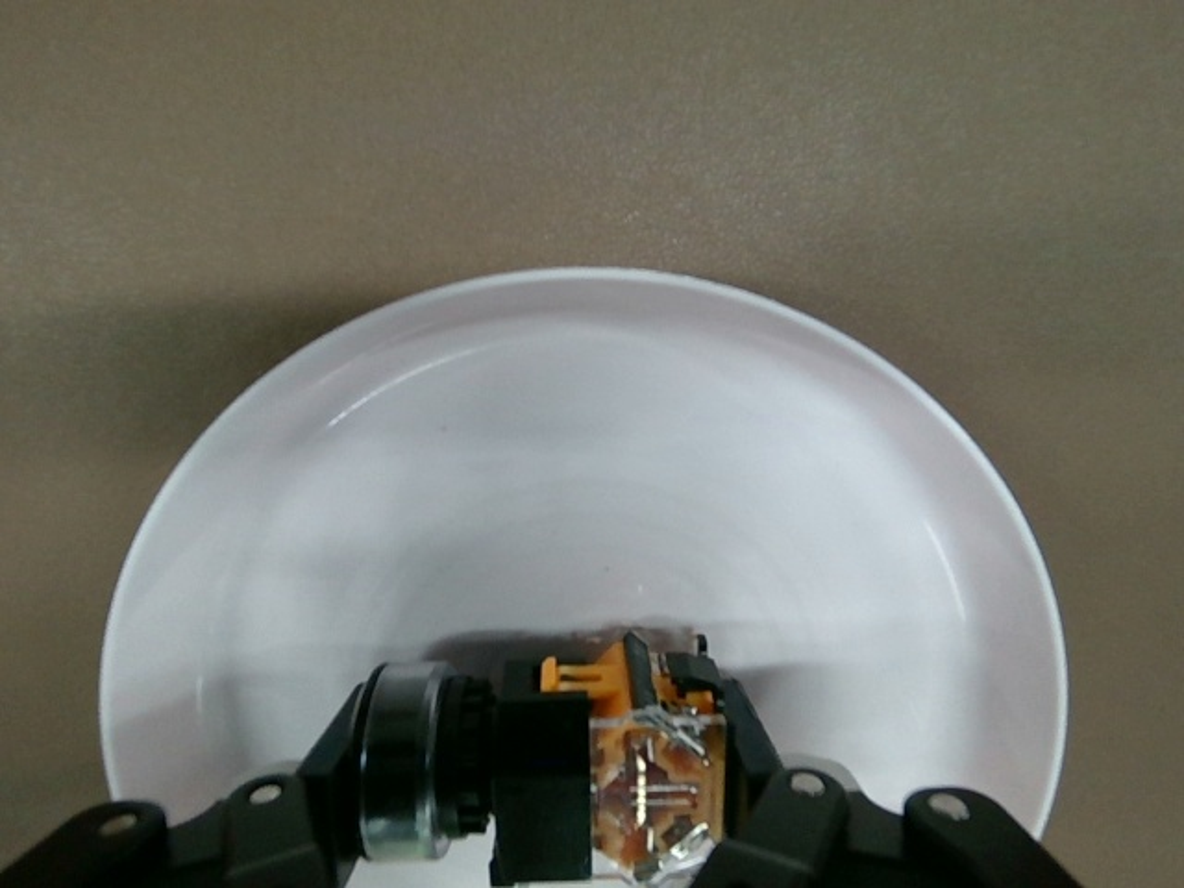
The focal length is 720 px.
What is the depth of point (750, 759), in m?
0.120
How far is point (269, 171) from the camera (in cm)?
12.7
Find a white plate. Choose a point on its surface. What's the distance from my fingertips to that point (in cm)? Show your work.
Where the fingertips would meet: at (548, 707), depth ≈ 16.4 cm
White plate: at (511, 461), depth ≈ 13.4 cm
Ahead = object depth − fingertip depth = 13.4 − 16.4 = -3.0 cm
Right of the fingertips ≈ -0.5 cm
Down from the fingertips ≈ -5.7 cm
Straight-line distance = √(ahead² + right² + down²) = √((-3.0)² + (-0.5)² + (-5.7)²) = 6.5 cm
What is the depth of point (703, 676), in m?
0.134
